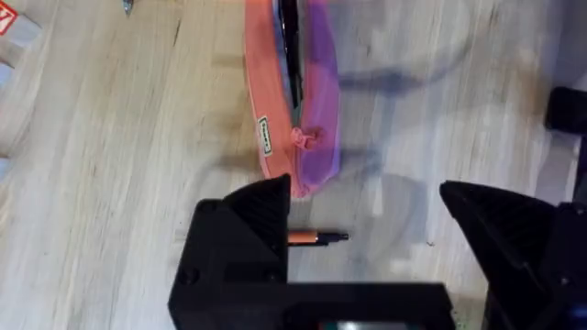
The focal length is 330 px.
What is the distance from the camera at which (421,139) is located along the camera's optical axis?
35.8 centimetres

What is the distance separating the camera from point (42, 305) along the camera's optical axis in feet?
1.162

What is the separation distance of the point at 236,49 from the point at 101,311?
31.5 cm

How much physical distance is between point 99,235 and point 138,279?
0.207ft

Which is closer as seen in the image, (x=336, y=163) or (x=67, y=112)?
(x=336, y=163)

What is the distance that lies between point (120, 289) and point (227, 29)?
303 mm

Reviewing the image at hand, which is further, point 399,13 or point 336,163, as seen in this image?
point 399,13

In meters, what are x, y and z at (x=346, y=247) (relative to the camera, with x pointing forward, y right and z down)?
(0.352, 0.058, 0.082)

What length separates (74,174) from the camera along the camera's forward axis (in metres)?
0.364

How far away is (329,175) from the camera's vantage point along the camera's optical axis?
13.30 inches

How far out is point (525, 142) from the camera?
356mm

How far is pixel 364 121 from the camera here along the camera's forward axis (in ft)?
1.184

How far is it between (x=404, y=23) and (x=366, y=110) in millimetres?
107

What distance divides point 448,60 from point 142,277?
0.403 meters

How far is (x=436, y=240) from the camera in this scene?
35.0cm

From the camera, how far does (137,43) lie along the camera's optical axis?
37.3 centimetres

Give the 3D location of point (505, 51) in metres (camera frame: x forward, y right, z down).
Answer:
(0.364, 0.234, -0.127)

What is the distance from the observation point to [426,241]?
1.149 feet

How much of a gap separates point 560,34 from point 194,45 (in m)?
0.401

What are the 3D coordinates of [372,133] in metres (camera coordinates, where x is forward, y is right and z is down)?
(0.360, 0.088, -0.038)
